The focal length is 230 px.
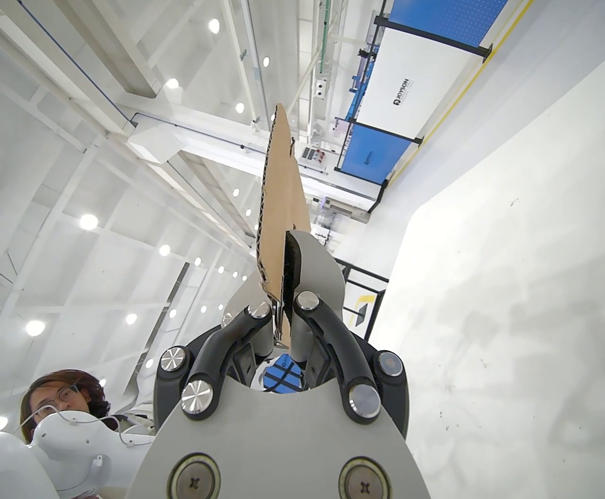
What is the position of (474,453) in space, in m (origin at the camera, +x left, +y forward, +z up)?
(-0.187, 0.208, -0.217)

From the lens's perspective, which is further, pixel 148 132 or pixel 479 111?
pixel 148 132

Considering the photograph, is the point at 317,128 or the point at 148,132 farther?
the point at 317,128

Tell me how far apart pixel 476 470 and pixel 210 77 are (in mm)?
4695

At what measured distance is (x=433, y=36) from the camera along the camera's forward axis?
2053 millimetres

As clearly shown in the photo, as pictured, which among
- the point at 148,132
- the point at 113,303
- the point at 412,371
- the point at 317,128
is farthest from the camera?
the point at 317,128

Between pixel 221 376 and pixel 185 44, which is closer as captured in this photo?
pixel 221 376

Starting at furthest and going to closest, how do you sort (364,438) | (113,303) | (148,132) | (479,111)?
(113,303) > (148,132) > (479,111) > (364,438)

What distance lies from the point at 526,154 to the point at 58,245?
405.0cm

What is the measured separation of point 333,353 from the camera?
7.3cm

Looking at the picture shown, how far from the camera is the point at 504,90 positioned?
1.555 m

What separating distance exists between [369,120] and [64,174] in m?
3.957

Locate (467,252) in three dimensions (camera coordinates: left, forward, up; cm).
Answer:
(-28.2, 35.5, -1.6)

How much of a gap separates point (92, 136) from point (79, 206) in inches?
35.15

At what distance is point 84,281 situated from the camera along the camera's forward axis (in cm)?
310.6

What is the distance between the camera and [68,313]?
2.994 m

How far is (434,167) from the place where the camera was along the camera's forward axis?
94.07 inches

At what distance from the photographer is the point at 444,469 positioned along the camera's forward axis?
0.769ft

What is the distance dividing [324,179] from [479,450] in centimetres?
424.2

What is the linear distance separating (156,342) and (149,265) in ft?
5.687

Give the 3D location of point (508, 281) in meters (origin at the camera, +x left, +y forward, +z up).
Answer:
(-0.258, 0.257, -0.047)

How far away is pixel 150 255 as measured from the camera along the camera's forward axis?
4031 mm

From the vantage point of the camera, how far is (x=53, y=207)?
248.7 centimetres
